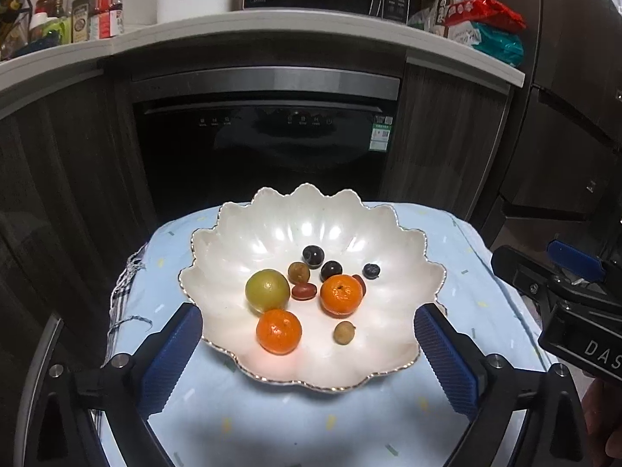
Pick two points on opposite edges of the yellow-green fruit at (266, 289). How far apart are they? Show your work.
Physical size: about 4.6 cm
Endpoints: (245, 293), (289, 286)
Size in the image = sqrt((289 - 245)^2 + (293 - 286)^2) = 45 px
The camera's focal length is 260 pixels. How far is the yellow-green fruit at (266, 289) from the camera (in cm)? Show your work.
Distance from the camera = focal length * physical size / size in the image = 260 * 4.6 / 45 = 26.6 cm
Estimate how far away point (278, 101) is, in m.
0.48
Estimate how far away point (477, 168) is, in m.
0.60
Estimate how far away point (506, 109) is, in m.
0.49
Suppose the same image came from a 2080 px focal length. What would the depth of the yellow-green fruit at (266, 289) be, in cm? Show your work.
Distance from the camera = focal length * physical size / size in the image = 2080 * 4.6 / 45 = 212.6 cm
